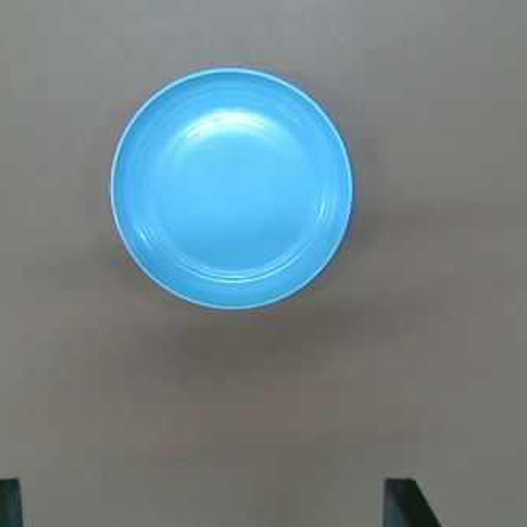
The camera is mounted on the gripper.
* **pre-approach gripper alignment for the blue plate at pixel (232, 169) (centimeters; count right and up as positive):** [0.1, 10.6]
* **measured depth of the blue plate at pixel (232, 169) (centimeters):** 51.4
